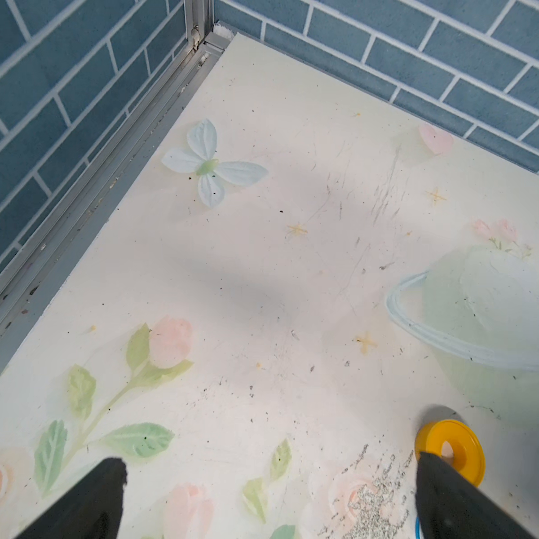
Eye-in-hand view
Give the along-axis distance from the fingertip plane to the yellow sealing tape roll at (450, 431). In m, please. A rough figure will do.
It's 0.13 m.
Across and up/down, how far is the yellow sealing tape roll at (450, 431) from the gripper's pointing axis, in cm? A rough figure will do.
In the end effector's frame, pointing the fingers straight at the yellow sealing tape roll at (450, 431) calls for a shift of 17 cm to the right and 15 cm down.
